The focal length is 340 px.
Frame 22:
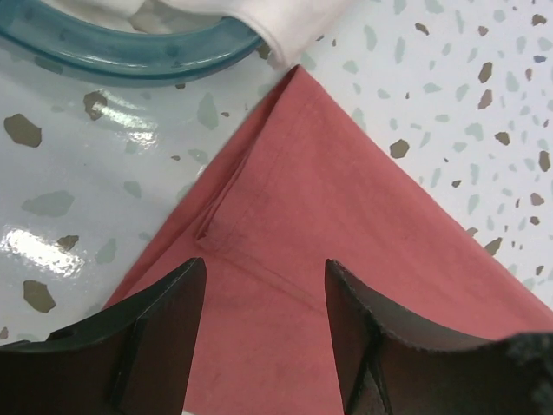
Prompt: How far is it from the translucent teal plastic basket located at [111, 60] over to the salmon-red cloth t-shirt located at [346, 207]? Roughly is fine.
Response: about 178 mm

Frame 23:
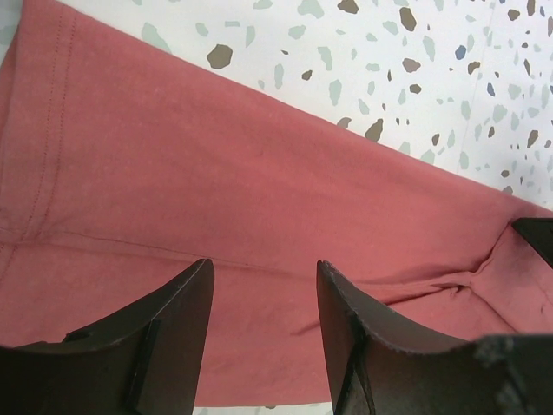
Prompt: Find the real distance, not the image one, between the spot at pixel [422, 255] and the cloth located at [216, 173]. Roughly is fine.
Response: about 217 mm

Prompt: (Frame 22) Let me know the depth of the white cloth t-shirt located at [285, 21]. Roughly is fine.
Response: about 139 mm

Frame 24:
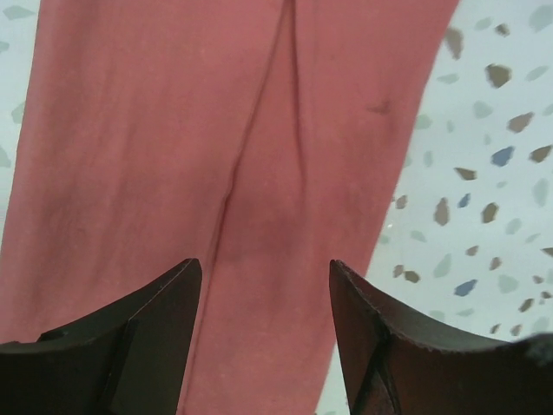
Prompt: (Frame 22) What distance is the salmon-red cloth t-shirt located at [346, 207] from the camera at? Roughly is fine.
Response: about 252 mm

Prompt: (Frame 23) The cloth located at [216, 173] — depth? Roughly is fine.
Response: about 236 mm

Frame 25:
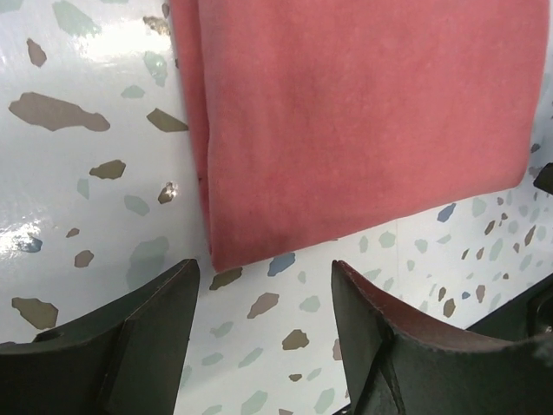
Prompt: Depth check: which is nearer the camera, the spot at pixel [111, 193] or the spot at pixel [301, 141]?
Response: the spot at pixel [111, 193]

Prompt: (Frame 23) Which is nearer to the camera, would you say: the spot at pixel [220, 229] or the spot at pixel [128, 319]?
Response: the spot at pixel [128, 319]

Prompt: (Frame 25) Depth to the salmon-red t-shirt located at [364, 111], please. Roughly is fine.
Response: about 176 mm

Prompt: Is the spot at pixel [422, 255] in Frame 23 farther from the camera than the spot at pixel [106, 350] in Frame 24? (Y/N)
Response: Y

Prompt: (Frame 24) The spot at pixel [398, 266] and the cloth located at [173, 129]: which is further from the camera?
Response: the spot at pixel [398, 266]

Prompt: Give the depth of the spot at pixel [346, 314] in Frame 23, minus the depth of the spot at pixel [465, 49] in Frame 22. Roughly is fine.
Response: -193 mm

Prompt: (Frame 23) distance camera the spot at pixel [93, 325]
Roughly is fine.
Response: about 79 mm

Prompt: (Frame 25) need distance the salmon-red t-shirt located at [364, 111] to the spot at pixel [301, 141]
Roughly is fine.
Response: about 40 mm

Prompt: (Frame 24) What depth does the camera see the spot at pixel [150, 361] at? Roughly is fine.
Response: about 90 mm

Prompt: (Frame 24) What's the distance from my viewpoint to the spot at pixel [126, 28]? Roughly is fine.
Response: about 193 mm

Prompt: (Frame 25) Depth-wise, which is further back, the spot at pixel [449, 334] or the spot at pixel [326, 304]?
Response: the spot at pixel [326, 304]

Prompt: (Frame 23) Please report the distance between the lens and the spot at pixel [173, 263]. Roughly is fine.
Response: about 230 mm

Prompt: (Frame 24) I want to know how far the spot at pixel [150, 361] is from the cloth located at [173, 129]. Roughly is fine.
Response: about 150 mm

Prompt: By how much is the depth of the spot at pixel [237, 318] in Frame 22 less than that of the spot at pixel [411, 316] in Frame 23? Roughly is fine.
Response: 97 mm

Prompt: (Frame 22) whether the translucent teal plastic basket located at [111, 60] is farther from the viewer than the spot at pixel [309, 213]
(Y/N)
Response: N

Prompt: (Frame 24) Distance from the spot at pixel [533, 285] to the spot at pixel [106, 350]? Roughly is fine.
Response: about 316 mm

